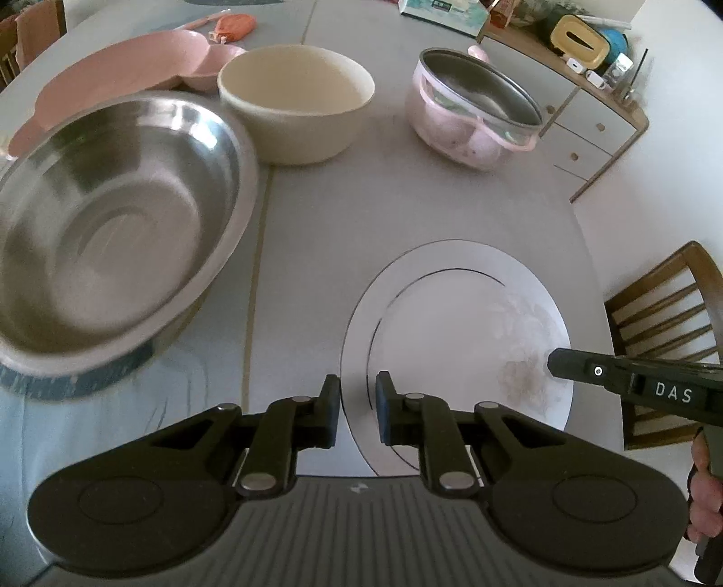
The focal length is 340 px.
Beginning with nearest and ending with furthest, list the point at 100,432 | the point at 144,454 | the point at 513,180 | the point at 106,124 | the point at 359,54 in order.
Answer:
the point at 144,454 → the point at 100,432 → the point at 106,124 → the point at 513,180 → the point at 359,54

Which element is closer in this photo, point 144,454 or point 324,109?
point 144,454

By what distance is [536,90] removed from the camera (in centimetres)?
61.9

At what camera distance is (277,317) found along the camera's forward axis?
0.189 metres

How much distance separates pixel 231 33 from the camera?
0.297 metres

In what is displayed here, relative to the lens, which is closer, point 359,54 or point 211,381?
point 211,381

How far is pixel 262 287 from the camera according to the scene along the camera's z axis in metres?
0.194

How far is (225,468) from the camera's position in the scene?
7.0 centimetres

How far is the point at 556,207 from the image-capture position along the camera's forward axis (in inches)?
12.03

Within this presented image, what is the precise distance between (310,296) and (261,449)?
0.442 feet

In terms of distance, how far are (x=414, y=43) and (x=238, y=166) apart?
0.436 metres

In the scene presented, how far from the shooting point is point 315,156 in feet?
0.735

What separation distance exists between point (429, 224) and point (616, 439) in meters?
0.250

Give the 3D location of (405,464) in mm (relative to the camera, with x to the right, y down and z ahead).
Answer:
(23, 81, 152)

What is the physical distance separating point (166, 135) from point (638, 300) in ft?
3.336

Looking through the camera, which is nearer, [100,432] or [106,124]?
[100,432]

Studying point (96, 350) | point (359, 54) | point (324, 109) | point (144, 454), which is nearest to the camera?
point (144, 454)

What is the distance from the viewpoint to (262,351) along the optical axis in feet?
0.589

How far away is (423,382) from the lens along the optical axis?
17.1 cm

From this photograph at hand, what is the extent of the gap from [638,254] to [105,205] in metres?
1.149

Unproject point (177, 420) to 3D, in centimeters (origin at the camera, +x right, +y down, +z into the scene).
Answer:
(-9.5, 6.3, 15.2)

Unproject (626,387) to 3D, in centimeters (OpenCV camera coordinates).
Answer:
(13.4, 4.3, 12.5)

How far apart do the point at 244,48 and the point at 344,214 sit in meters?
0.284
